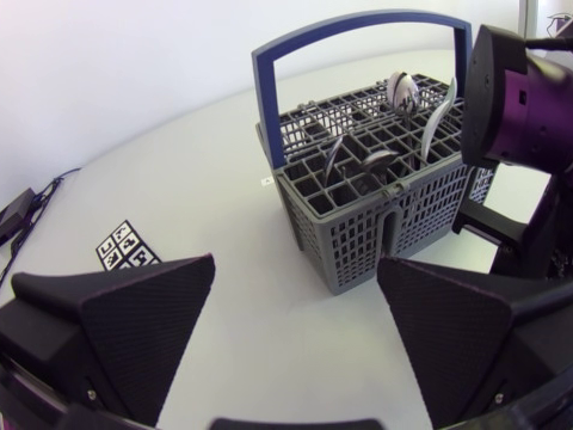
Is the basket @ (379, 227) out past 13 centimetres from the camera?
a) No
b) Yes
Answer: b
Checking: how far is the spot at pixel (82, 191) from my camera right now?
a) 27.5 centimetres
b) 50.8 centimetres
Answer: b
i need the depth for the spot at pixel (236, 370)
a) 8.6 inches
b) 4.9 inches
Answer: a
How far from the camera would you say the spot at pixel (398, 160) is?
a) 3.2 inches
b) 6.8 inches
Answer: b
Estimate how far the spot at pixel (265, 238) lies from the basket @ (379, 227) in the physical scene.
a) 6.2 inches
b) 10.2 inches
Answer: a
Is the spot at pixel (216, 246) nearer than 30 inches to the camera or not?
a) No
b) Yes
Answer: b
